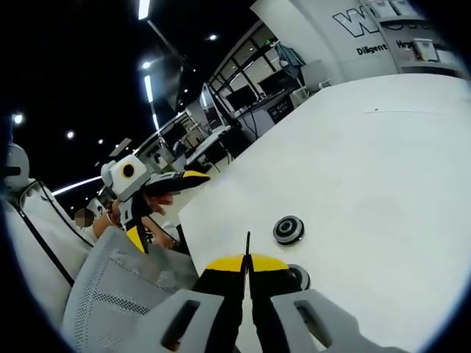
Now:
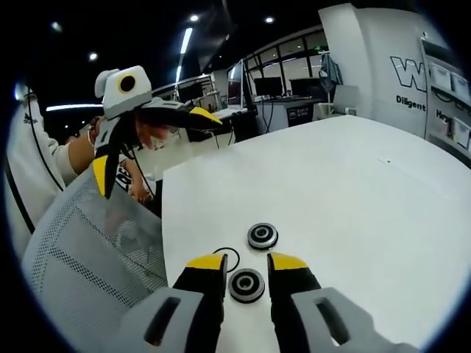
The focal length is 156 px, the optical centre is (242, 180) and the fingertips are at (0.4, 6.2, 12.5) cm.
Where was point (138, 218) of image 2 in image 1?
[170, 262]
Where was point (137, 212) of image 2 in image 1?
[167, 256]
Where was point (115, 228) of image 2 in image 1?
[155, 278]
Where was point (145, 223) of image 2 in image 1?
[177, 264]
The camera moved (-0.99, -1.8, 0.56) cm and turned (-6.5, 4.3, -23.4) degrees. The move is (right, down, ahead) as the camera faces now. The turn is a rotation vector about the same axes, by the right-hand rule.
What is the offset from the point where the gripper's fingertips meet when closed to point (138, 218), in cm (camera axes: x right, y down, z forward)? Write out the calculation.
In image 1: (170, 262)
Lens distortion: too large to triangulate
Depth ~ 25.0 cm
Right of the camera ~ -20.3 cm
Down from the camera ~ 7.5 cm
From the fingertips = (right, down, depth) - fingertips = (-20.3, 7.5, 25.0) - (0.4, 6.2, 12.5) = (-20.7, 1.3, 12.5) cm
Is that point where the fingertips would close? no
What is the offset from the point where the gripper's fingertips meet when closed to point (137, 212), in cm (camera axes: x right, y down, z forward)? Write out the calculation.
In image 1: (167, 256)
Lens distortion: too large to triangulate
Depth ~ 25.8 cm
Right of the camera ~ -21.0 cm
Down from the camera ~ 6.4 cm
From the fingertips = (right, down, depth) - fingertips = (-21.0, 6.4, 25.8) - (0.4, 6.2, 12.5) = (-21.4, 0.2, 13.3) cm
Is that point where the fingertips would close? no
